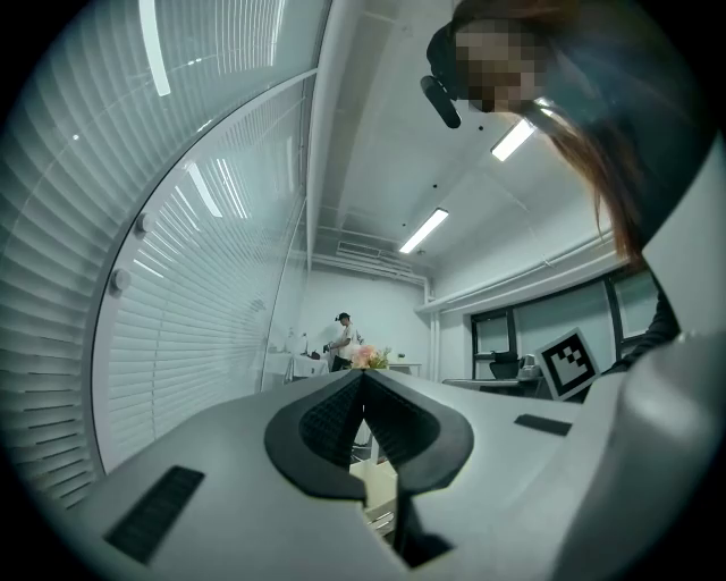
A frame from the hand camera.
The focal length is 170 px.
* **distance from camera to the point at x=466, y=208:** 9 feet.
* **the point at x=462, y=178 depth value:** 7 feet.
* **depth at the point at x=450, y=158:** 6 feet.
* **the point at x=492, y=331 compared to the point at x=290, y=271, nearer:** The point at x=290, y=271.
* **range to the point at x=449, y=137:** 5 feet.
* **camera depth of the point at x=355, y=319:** 12 feet.
